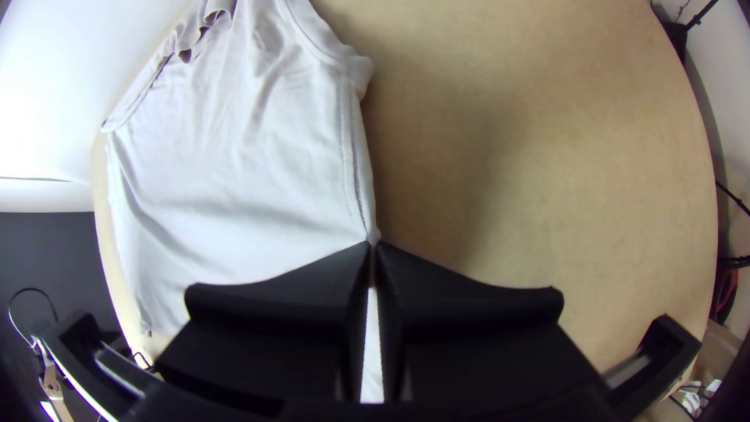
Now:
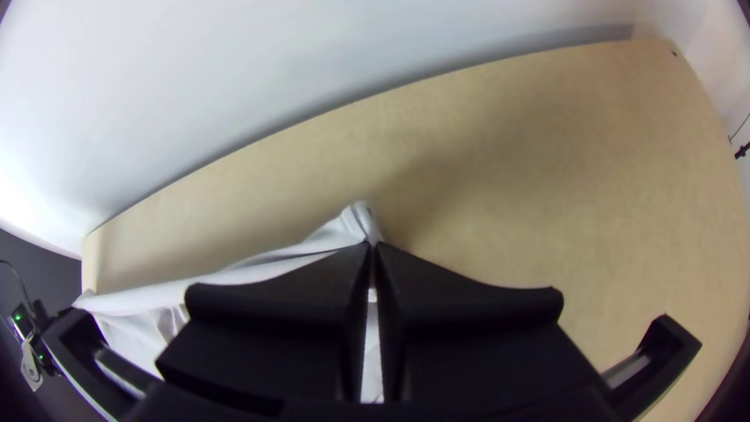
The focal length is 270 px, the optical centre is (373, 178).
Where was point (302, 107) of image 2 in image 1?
out of view
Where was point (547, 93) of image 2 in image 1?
out of view
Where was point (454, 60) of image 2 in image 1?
out of view
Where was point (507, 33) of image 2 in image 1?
out of view
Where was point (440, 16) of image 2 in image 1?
out of view
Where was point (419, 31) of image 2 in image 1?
out of view
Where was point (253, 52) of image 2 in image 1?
out of view
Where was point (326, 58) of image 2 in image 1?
out of view
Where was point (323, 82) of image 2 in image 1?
out of view
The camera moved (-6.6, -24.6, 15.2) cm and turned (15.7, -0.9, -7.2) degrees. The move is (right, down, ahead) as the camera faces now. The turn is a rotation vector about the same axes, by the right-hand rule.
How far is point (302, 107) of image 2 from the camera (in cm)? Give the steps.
Same point in image 1: out of view, so can't triangulate
Depth: about 23.4 cm
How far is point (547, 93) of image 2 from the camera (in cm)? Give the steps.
Same point in image 1: out of view, so can't triangulate
Depth: about 14.1 cm
